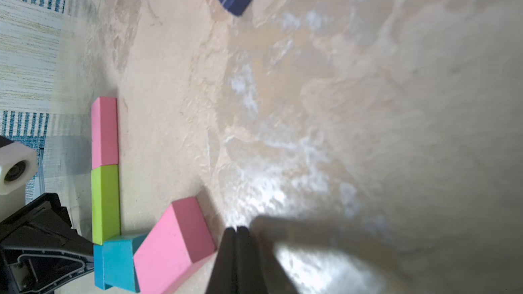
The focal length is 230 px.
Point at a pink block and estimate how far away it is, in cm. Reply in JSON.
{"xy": [104, 106], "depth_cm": 21.2}
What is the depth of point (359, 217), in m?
0.069
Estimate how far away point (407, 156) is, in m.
0.061
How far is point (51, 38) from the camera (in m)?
0.546
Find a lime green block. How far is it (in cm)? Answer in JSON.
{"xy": [106, 211], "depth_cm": 19.3}
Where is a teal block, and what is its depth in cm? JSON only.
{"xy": [118, 250], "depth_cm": 16.1}
